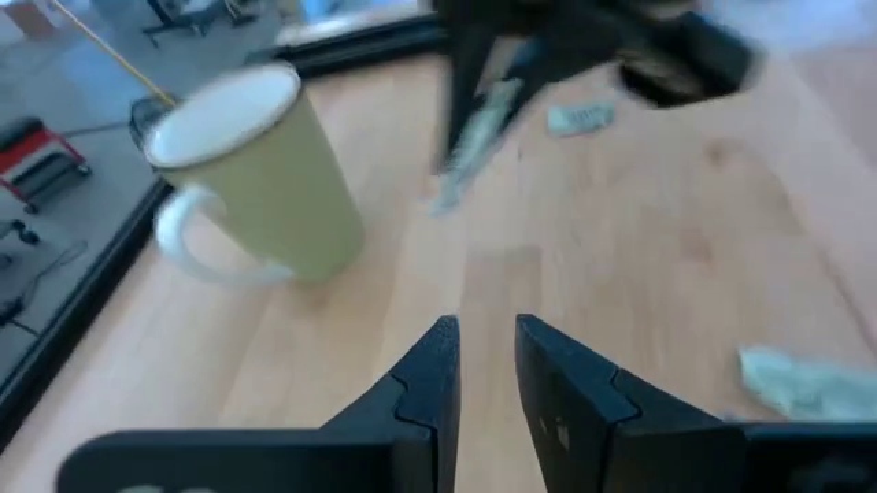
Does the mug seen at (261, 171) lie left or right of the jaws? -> left
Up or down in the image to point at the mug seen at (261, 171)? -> up
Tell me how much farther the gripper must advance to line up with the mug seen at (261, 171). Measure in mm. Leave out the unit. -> 138
